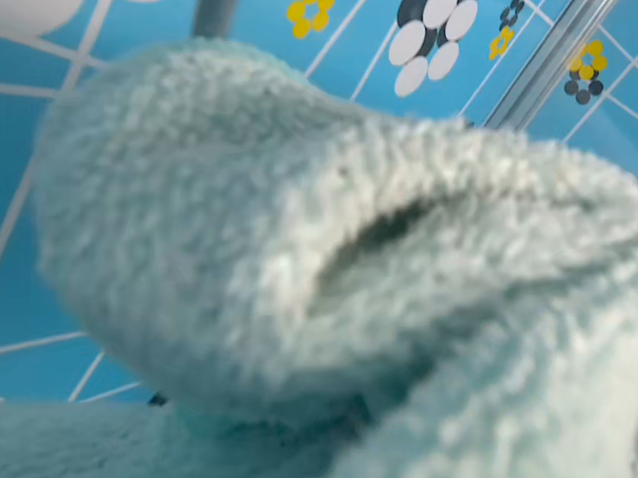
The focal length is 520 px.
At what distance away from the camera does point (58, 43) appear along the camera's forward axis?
26.2 cm

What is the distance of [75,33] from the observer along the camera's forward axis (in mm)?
262

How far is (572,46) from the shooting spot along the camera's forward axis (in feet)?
1.866

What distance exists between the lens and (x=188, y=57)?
0.062 meters

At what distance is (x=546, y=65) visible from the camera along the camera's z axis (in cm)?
58.7

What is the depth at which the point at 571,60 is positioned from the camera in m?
0.584

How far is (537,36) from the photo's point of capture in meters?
0.559

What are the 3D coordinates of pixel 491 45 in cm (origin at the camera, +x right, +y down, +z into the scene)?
(18.5, -19.3, 51.3)

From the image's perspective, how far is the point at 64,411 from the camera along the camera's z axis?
0.307 feet

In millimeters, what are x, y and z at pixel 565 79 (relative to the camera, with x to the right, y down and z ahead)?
(309, -186, 595)

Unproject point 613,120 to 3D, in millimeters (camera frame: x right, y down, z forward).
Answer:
(354, -132, 566)

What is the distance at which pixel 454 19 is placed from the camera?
437mm
